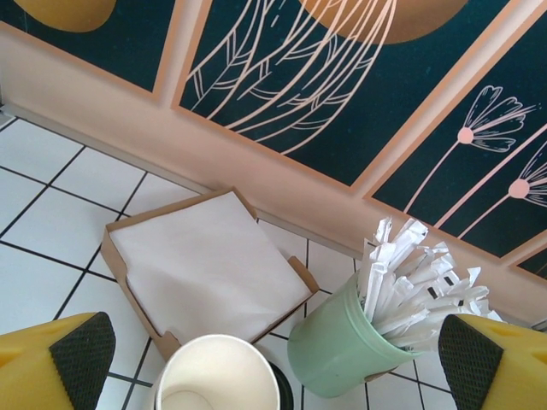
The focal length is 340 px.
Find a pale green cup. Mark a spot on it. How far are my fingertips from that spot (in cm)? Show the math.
Where the fingertips would meet: at (276, 329), depth ≈ 9.4 cm
Pale green cup: at (337, 349), depth ≈ 37.3 cm
Ahead = object depth - fingertip depth = 37.3 - 9.4 = 27.9 cm
Right of the fingertips ≈ 7.1 cm
Down from the fingertips ≈ 12.4 cm
Straight-line distance = sqrt(ahead^2 + right^2 + down^2) = sqrt(27.9^2 + 7.1^2 + 12.4^2) = 31.3 cm
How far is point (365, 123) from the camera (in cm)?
49.8
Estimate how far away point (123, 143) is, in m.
0.563
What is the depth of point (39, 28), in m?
0.456
